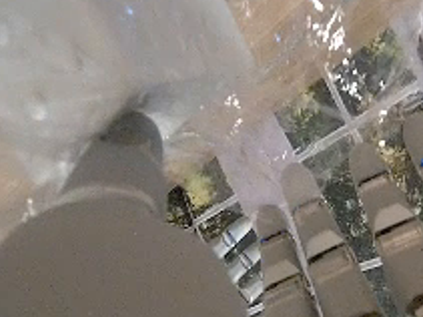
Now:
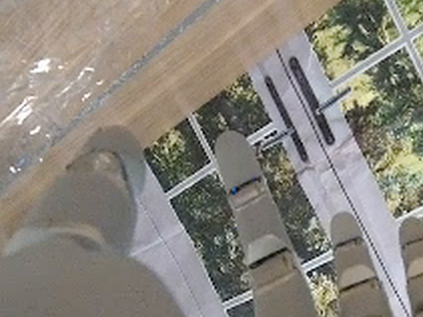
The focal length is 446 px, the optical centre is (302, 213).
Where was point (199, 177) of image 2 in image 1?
[333, 139]
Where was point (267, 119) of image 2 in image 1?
[411, 77]
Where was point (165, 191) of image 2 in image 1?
[296, 153]
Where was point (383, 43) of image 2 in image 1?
out of view
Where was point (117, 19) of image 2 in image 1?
out of view
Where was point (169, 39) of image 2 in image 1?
[345, 1]
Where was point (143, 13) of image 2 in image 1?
out of view
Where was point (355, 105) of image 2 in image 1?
out of view
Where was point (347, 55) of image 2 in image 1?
out of view
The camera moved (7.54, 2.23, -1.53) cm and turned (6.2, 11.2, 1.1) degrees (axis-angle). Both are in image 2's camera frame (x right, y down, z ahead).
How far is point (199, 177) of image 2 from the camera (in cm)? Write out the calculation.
In image 1: (333, 139)
Lens distortion: small, but non-square pixels can throw off triangulation
Depth ≈ 71.5 cm
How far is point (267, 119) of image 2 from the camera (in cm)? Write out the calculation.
In image 1: (411, 77)
Lens distortion: small, but non-square pixels can throw off triangulation
Depth ≈ 65.4 cm
